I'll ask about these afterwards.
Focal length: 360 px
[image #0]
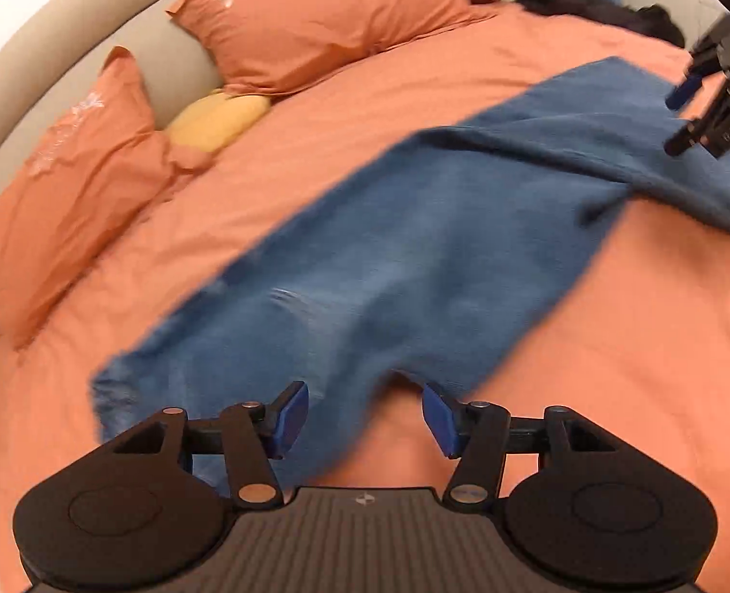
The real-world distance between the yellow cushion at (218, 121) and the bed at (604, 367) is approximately 73.7 cm.
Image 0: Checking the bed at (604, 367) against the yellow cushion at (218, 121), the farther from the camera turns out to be the yellow cushion.
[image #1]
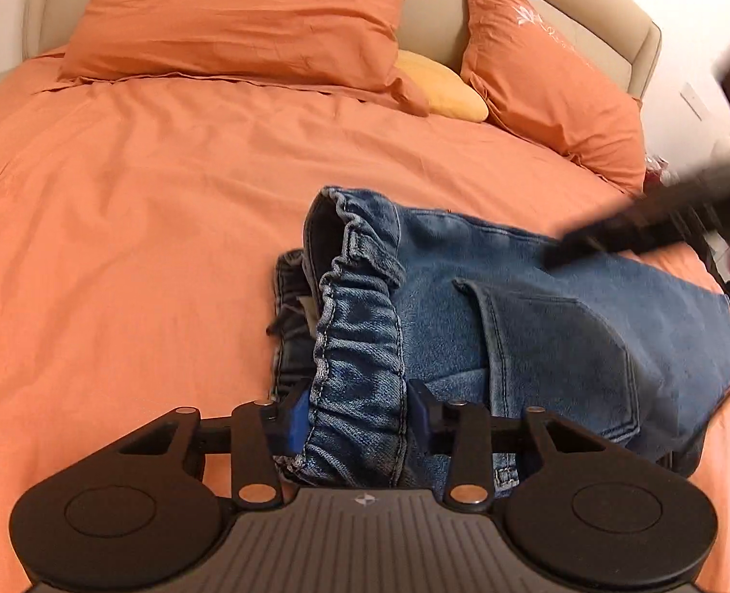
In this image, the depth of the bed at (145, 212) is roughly 23.4 cm.
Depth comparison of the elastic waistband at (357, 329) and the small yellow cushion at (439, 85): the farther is the small yellow cushion.
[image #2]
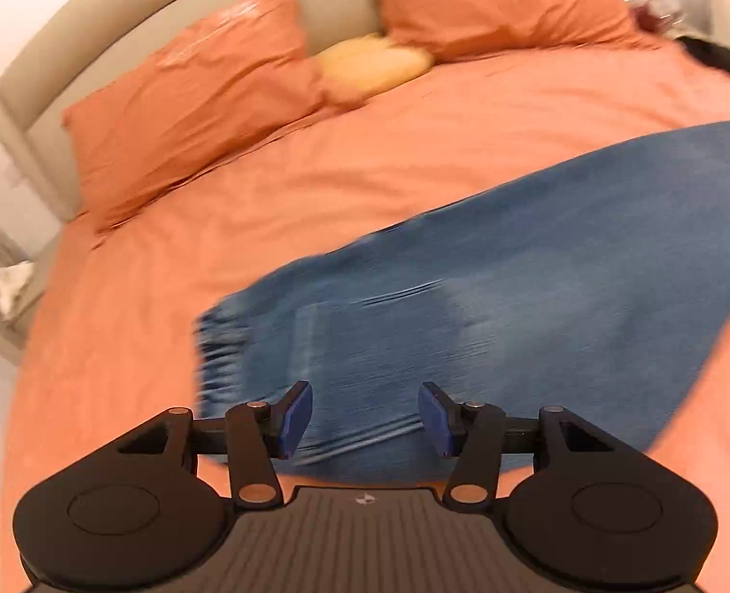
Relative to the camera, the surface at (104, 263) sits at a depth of 61.6 cm.
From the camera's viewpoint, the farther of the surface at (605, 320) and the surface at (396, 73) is the surface at (396, 73).
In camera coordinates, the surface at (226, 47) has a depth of 53.9 cm.
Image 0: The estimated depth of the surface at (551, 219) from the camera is 29.4 cm.
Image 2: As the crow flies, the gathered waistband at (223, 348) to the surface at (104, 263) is 52.7 cm.
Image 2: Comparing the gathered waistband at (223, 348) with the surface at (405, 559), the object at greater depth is the gathered waistband at (223, 348).
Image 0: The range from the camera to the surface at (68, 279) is 56.7 cm.
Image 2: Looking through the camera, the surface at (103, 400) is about 39.4 cm away.
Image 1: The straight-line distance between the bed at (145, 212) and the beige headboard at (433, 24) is 79.2 cm.
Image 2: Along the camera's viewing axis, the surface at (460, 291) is 29.9 cm out.
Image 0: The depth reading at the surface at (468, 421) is 9.8 cm.
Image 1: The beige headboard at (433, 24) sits 66.3 cm from the camera.
